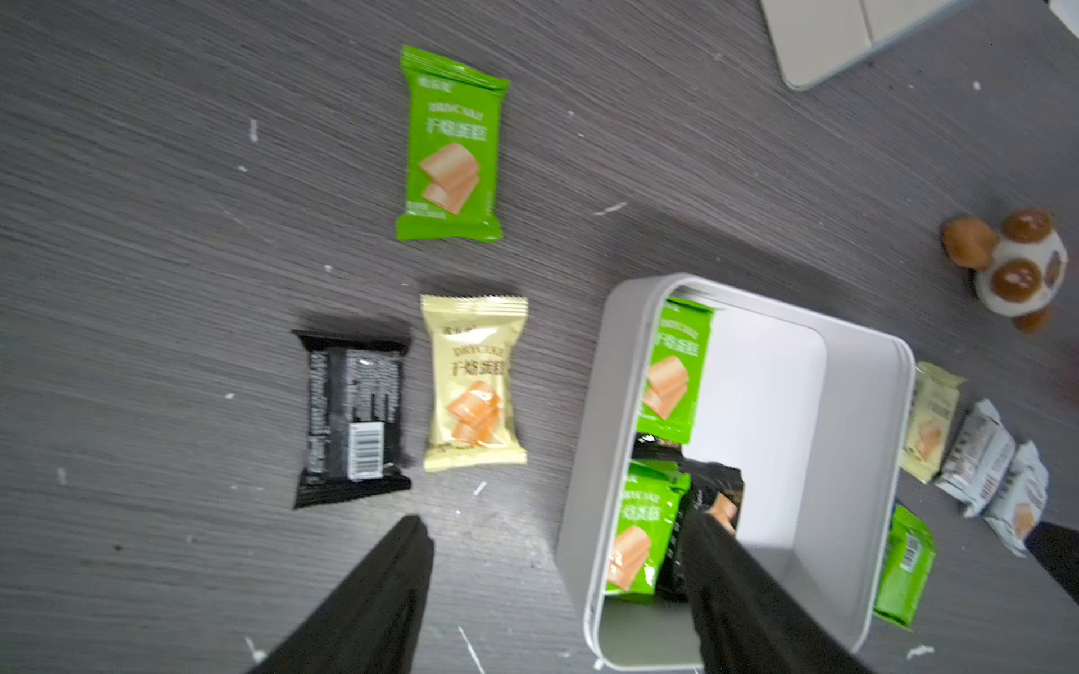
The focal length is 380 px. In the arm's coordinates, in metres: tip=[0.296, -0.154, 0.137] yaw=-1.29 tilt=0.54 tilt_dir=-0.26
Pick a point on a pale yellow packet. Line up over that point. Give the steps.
Pale yellow packet: pixel (474, 326)
Spot straight below the gripper: (482, 426)
Gap right in the picture ≈ -0.003 m
Gap up in the picture ≈ 0.050 m
Picture right, in the arm's axes = (cos(yaw), sin(yaw)) = (cos(-1.29), sin(-1.29)) = (0.277, -0.961)
Picture up, in the arm's axes = (-sin(yaw), cos(yaw)) = (0.961, 0.277)
Move = gap right × picture right + gap up × picture up = -0.003 × (0.277, -0.961) + 0.050 × (0.961, 0.277) = (0.047, 0.017) m
Goal = tip + move = (0.296, -0.154) + (0.047, 0.017) = (0.343, -0.137) m
Distance to move = √(0.047² + 0.017²) = 0.050 m
Lined up already (within 0.02 m)? 0.050 ≥ 0.02, so no
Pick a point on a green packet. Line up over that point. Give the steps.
Green packet: pixel (458, 94)
Spot straight below the gripper: (482, 426)
Gap right in the picture ≈ -0.011 m
Gap up in the picture ≈ 0.160 m
Picture right, in the arm's axes = (cos(yaw), sin(yaw)) = (cos(-1.29), sin(-1.29)) = (0.277, -0.961)
Picture up, in the arm's axes = (-sin(yaw), cos(yaw)) = (0.961, 0.277)
Move = gap right × picture right + gap up × picture up = -0.011 × (0.277, -0.961) + 0.160 × (0.961, 0.277) = (0.151, 0.055) m
Goal = tip + move = (0.296, -0.154) + (0.151, 0.055) = (0.447, -0.099) m
Distance to move = √(0.151² + 0.055²) = 0.161 m
Lined up already (within 0.02 m)? 0.161 ≥ 0.02, so no
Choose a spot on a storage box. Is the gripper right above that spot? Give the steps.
Storage box: pixel (807, 382)
Spot straight below the gripper: (482, 426)
Gap right in the picture ≈ 0.238 m
Gap up in the picture ≈ 0.009 m
Picture right, in the arm's axes = (cos(yaw), sin(yaw)) = (cos(-1.29), sin(-1.29)) = (0.277, -0.961)
Picture up, in the arm's axes = (-sin(yaw), cos(yaw)) = (0.961, 0.277)
Move = gap right × picture right + gap up × picture up = 0.238 × (0.277, -0.961) + 0.009 × (0.961, 0.277) = (0.075, -0.226) m
Goal = tip + move = (0.296, -0.154) + (0.075, -0.226) = (0.371, -0.380) m
Distance to move = √(0.075² + (-0.226)²) = 0.238 m
Lined up (within 0.02 m)? 0.238 ≥ 0.02, so no
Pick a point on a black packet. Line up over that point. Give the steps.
Black packet: pixel (354, 368)
Spot straight below the gripper: (482, 426)
Gap right in the picture ≈ -0.062 m
Gap up in the picture ≈ 0.031 m
Picture right, in the arm's axes = (cos(yaw), sin(yaw)) = (cos(-1.29), sin(-1.29)) = (0.277, -0.961)
Picture up, in the arm's axes = (-sin(yaw), cos(yaw)) = (0.961, 0.277)
Move = gap right × picture right + gap up × picture up = -0.062 × (0.277, -0.961) + 0.031 × (0.961, 0.277) = (0.013, 0.068) m
Goal = tip + move = (0.296, -0.154) + (0.013, 0.068) = (0.309, -0.086) m
Distance to move = √(0.013² + 0.068²) = 0.069 m
Lined up already (within 0.02 m)? 0.069 ≥ 0.02, so no
